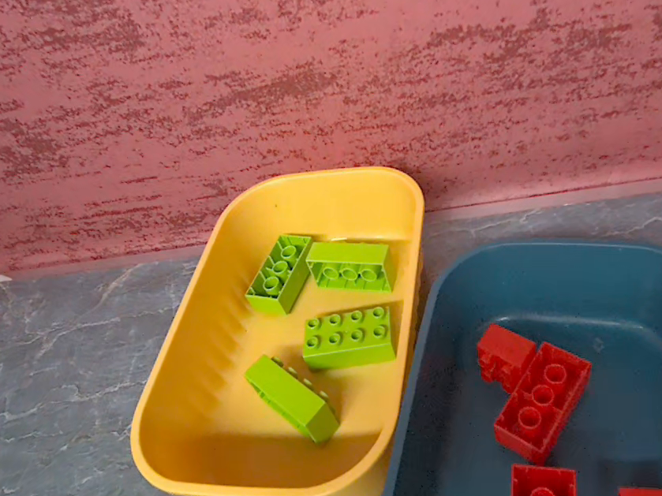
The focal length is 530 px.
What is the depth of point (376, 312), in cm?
38.2
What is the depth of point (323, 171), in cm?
46.4
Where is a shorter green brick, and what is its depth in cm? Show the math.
Position in the image: (287, 393)
Opposite edges: (255, 363), (334, 432)
Apparent span = √((334 − 255)² + (432 − 363)²) = 105 px
Physical span ≈ 6.9 cm
Distance from the camera = focal length × physical span / apparent span = 530 × 6.9 / 105 = 34.8 cm
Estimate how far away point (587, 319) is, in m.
0.36
